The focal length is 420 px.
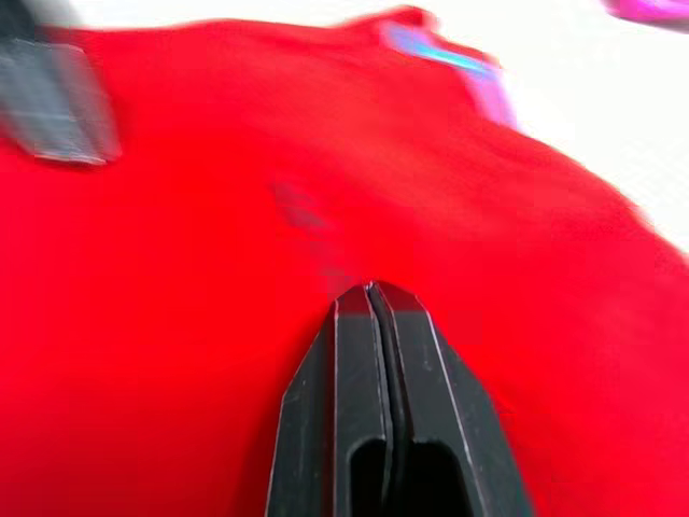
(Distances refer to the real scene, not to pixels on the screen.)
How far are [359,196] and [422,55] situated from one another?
10.0 cm

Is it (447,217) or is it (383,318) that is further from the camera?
(447,217)

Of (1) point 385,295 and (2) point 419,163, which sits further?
(2) point 419,163

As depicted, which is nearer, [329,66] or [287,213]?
[287,213]

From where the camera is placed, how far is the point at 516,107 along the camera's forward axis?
181 millimetres

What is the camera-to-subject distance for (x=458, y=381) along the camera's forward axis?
0.209 feet

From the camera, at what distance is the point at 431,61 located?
176 millimetres

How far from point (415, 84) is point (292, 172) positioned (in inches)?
3.04

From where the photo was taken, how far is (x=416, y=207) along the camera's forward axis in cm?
11.2

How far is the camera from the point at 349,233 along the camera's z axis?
10.5 cm

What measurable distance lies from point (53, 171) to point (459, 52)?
0.164 meters

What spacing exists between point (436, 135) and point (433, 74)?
0.043 metres

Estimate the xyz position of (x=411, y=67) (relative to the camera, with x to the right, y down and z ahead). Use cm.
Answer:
(2.7, -7.7, 17.1)

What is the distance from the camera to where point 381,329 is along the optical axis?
0.240 ft

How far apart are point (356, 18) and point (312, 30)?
1.23 inches

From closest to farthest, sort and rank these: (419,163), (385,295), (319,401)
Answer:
(319,401)
(385,295)
(419,163)

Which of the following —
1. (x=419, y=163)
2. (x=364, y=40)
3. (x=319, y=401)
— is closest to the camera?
(x=319, y=401)

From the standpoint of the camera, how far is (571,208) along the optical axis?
12.6cm

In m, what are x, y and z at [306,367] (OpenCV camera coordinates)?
(-0.006, 0.018, 0.070)

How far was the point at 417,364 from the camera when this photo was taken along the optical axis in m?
0.065

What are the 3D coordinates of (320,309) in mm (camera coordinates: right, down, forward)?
(-6, 12, 94)

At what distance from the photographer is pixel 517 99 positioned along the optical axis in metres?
0.191
